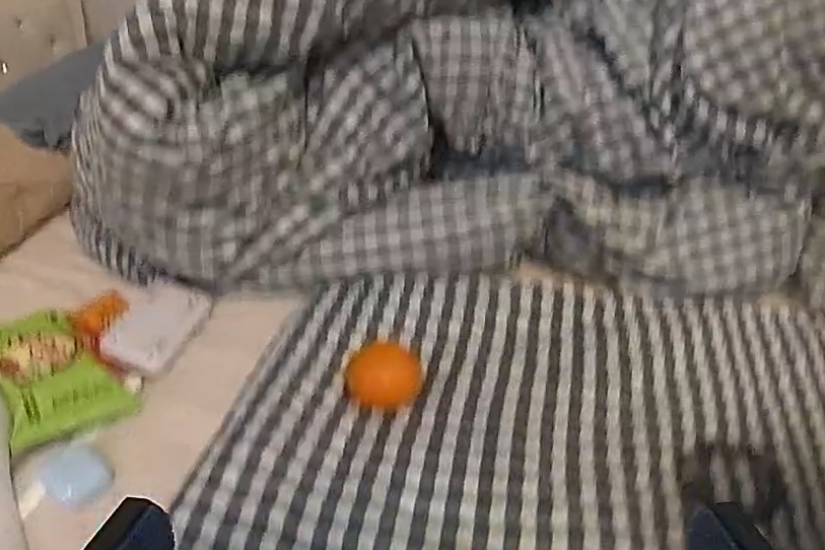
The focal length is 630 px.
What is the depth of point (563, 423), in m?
0.43
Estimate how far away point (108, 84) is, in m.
0.38
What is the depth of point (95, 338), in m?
0.50
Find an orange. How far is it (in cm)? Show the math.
Location: (385, 375)
Opposite edges: (344, 366), (425, 386)
Apparent size = √((425 − 344)² + (386 − 366)²) = 83 px
True size ≈ 5.9 cm
Distance from the camera = focal length × true size / apparent size = 630 × 5.9 / 83 = 44.8 cm
